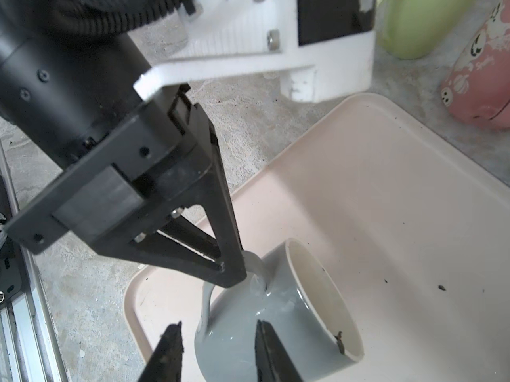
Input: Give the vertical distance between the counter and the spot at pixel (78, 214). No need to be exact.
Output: It's 24 centimeters up.
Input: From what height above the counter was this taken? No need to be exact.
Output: The camera is at 31 centimeters.
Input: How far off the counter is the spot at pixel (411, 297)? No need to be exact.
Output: Its height is 0 centimeters.
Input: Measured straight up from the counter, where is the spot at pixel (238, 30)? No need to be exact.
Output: It's 24 centimeters up.
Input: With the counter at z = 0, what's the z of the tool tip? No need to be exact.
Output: The tips are 20 centimeters up.
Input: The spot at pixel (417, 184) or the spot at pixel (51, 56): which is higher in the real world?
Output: The spot at pixel (51, 56) is higher.
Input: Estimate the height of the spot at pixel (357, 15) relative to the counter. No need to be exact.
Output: It's 23 centimeters up.
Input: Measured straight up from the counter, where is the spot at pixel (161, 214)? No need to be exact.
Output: Its height is 21 centimeters.
